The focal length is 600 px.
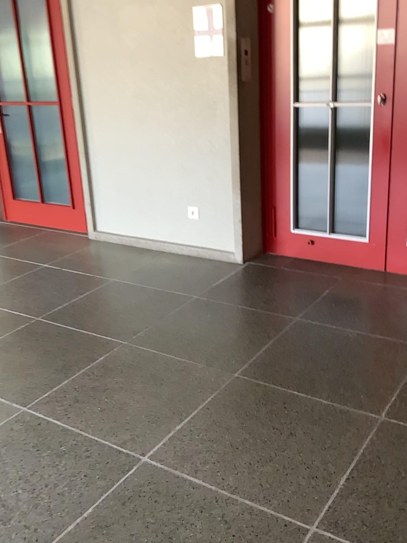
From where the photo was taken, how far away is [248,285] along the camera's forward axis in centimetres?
382

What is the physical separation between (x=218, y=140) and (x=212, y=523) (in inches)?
106

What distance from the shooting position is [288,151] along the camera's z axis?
4088 millimetres

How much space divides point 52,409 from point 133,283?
146cm

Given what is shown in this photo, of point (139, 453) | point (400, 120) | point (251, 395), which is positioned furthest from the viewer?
point (400, 120)

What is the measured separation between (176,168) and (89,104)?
0.91m

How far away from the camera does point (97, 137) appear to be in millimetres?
4626

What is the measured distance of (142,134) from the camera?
4.38m

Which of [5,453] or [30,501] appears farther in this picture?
[5,453]

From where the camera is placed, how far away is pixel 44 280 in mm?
4092

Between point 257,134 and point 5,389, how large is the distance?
2360 millimetres

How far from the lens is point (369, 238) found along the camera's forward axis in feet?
12.9

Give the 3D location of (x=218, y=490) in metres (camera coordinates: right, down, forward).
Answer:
(0.05, 0.75, 2.10)

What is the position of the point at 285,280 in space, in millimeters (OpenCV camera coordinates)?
(527, 55, 3884)

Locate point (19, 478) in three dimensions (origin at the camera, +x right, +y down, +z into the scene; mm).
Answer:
(-674, 758, 2200)

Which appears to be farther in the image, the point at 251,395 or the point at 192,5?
the point at 192,5

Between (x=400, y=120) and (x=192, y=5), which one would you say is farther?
(x=192, y=5)

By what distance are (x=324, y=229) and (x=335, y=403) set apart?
5.92ft

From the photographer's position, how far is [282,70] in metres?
3.87

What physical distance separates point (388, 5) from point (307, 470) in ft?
8.63

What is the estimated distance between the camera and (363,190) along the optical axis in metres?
3.89

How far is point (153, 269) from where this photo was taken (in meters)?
4.20

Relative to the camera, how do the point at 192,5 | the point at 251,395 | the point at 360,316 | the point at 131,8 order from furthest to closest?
the point at 131,8
the point at 192,5
the point at 360,316
the point at 251,395
